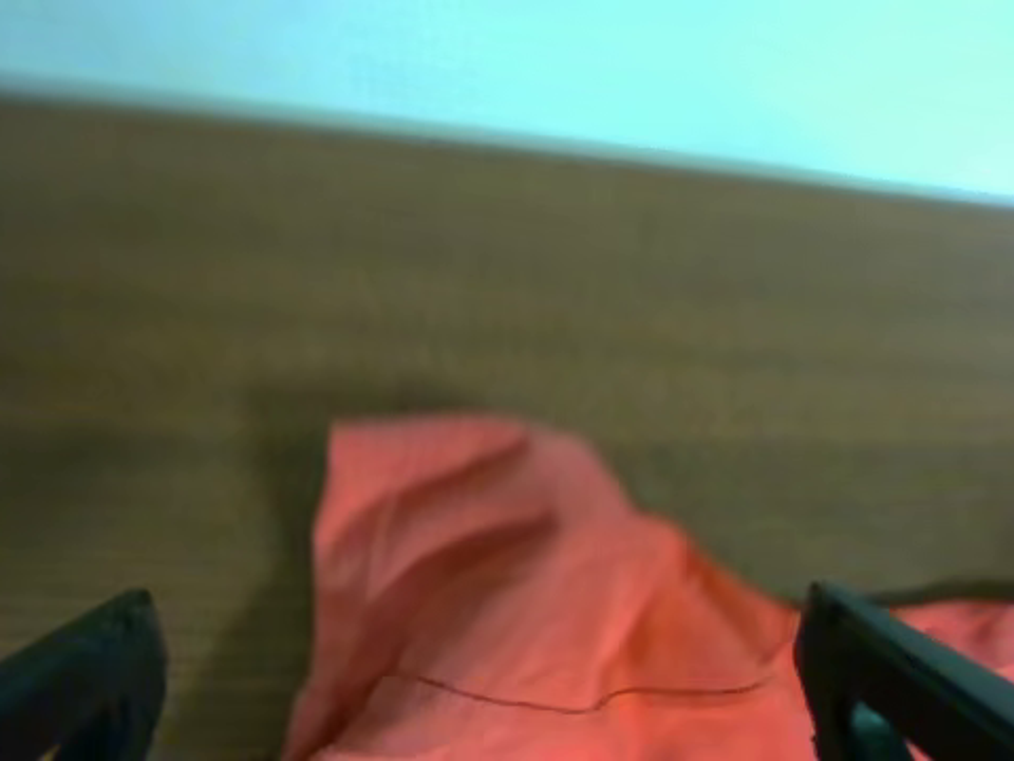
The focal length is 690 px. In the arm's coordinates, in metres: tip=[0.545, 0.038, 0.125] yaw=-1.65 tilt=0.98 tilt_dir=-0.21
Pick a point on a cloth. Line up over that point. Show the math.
Cloth: pixel (537, 633)
Going straight down, the gripper lands at: (402, 694)
Gap right in the image ≈ 0.039 m
Gap up in the image ≈ 0.017 m
Image right, in the arm's axes = (cos(yaw), sin(yaw)) = (cos(-1.65), sin(-1.65)) = (-0.079, -0.997)
Image up, in the arm's axes = (-sin(yaw), cos(yaw)) = (0.997, -0.079)
Move = gap right × image right + gap up × image up = 0.039 × (-0.079, -0.997) + 0.017 × (0.997, -0.079) = (0.014, -0.040) m
New position = tip + move = (0.545, 0.038) + (0.014, -0.040) = (0.559, -0.002) m
Distance to move = √(0.014² + (-0.040)²) = 0.042 m
Lined up to begin with (within 0.02 m)? 0.042 ≥ 0.02, so no
